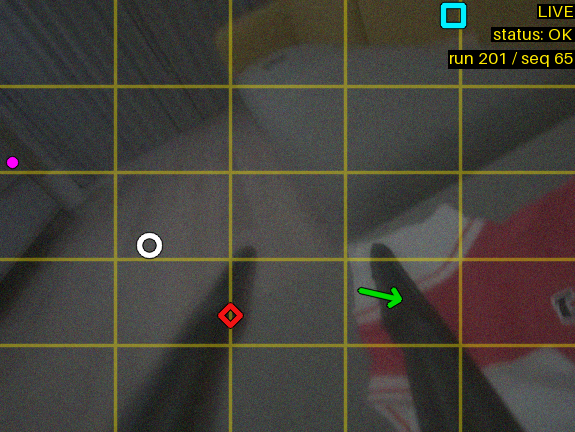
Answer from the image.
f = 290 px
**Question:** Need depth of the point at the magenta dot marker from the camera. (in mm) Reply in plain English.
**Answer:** I'd estimate 2622 mm.

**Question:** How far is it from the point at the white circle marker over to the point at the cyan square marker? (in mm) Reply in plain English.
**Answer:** It comes to 1568 mm.

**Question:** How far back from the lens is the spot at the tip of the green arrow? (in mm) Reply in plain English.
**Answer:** The spot at the tip of the green arrow sits about 76 mm away.

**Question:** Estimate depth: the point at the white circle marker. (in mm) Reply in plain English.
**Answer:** 1532 mm from the camera.

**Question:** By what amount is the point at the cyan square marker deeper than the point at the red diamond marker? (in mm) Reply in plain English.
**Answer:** Approximately 758 mm.

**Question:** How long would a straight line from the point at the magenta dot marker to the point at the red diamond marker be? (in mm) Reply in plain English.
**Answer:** approx 3492 mm

